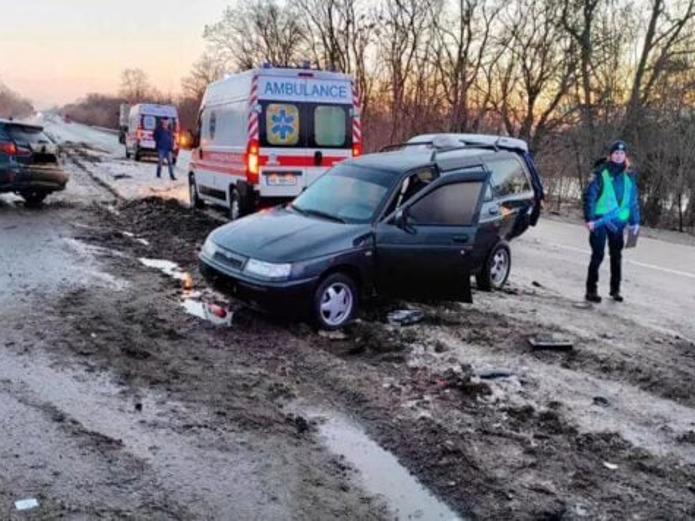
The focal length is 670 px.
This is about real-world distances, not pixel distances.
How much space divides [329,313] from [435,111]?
25333 mm

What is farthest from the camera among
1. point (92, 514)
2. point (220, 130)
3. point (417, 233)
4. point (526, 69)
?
point (526, 69)

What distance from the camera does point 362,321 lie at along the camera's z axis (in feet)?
21.8

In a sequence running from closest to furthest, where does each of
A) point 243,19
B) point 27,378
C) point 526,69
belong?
point 27,378
point 526,69
point 243,19

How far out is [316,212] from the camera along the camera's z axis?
7.11m

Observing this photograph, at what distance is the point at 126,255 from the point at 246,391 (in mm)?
5351

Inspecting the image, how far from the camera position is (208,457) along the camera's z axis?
3805mm

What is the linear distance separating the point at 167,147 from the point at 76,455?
727 inches

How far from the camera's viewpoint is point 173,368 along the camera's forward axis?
513 cm

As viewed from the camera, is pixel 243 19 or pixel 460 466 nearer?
pixel 460 466

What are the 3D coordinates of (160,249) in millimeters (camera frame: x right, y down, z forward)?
(-2845, -167, 10035)

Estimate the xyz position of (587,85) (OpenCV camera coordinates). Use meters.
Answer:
(9.05, -6.61, 25.78)

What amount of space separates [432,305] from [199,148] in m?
8.55

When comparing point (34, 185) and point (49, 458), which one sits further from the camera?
point (34, 185)

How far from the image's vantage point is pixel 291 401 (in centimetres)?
472

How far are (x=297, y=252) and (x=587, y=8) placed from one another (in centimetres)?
2378

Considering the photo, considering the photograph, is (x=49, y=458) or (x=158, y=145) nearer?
(x=49, y=458)

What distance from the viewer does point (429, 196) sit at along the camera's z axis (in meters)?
6.99

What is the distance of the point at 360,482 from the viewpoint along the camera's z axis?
146 inches

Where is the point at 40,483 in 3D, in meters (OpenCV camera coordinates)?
(-1.57, 1.14, 3.35)

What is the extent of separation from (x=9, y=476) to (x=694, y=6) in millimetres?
26520

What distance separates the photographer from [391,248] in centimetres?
667

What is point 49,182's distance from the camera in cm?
1328
